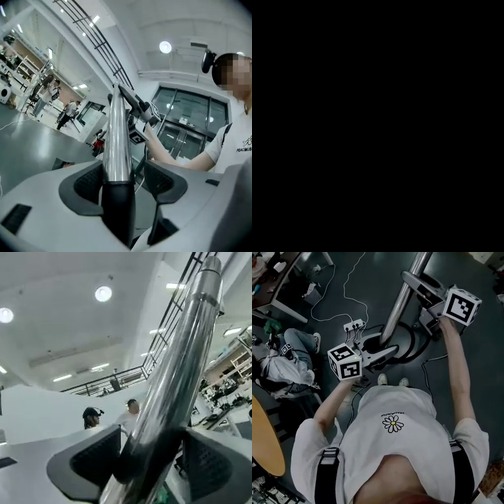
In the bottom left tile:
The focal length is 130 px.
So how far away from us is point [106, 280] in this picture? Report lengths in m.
Approximately 3.808 metres.
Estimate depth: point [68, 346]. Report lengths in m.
Approximately 6.004 metres.
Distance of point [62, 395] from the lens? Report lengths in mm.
Approximately 4064 millimetres.
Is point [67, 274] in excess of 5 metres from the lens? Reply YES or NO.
NO.
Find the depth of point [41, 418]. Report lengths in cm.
Approximately 364.4 centimetres.
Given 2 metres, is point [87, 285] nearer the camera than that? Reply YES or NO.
NO.
